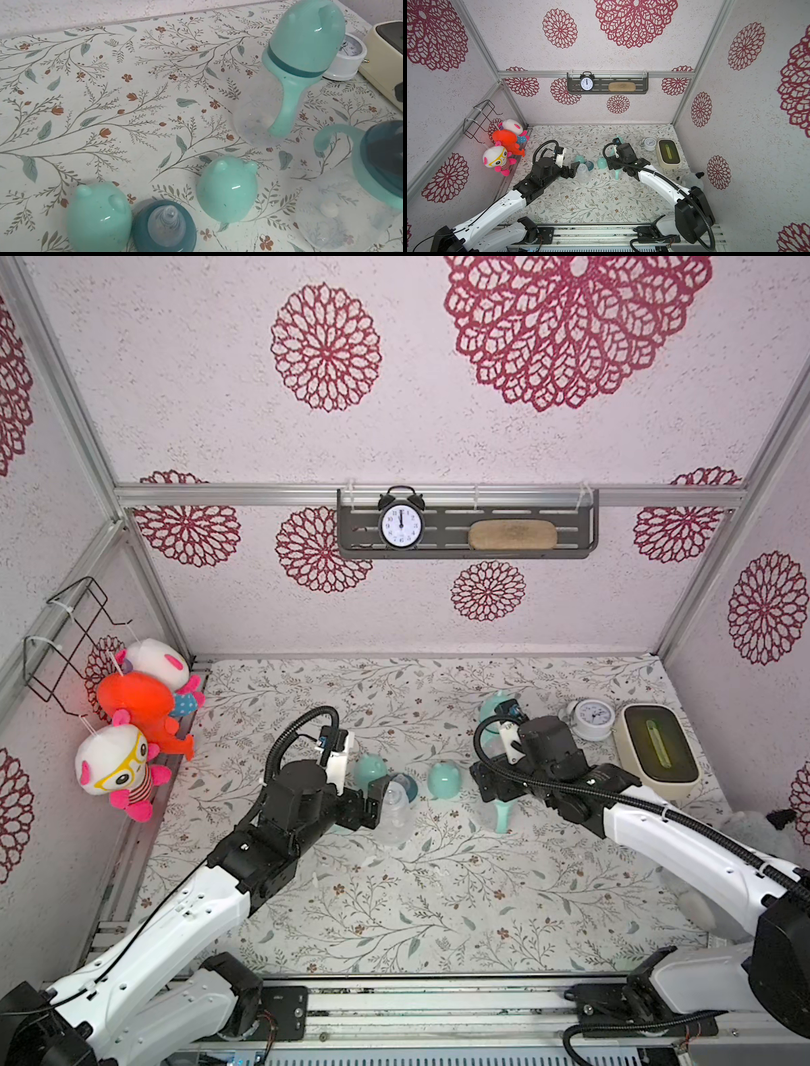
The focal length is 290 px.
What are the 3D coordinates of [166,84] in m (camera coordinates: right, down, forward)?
(-0.057, -0.058, 0.440)

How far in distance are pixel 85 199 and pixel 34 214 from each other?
7.6 cm

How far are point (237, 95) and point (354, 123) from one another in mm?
190

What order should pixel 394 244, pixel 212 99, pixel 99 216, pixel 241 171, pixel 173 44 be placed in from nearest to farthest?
pixel 99 216, pixel 241 171, pixel 394 244, pixel 212 99, pixel 173 44

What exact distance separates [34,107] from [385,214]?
405 millimetres

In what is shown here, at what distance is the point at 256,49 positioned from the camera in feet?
1.79

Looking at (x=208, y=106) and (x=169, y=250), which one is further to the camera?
(x=208, y=106)

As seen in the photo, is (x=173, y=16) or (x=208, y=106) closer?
(x=208, y=106)

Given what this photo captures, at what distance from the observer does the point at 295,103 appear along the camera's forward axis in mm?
338

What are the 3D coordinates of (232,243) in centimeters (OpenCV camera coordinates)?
(3.2, 12.0, 31.4)

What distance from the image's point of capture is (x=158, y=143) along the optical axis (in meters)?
0.37

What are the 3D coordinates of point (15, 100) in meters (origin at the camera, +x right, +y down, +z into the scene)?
(-0.251, -0.031, 0.364)

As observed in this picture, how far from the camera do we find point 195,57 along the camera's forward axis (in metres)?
0.49

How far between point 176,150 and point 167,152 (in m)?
0.01

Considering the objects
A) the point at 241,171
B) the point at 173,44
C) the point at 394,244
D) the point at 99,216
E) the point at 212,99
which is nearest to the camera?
the point at 99,216

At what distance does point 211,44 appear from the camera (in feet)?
1.74

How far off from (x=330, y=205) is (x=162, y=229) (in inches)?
6.66

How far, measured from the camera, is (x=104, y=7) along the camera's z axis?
0.51m

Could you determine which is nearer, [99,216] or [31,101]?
[99,216]

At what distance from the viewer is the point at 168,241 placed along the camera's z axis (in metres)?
0.27

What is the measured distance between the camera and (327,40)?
0.29 meters

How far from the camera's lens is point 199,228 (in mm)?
317

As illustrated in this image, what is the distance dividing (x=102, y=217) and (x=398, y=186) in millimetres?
242
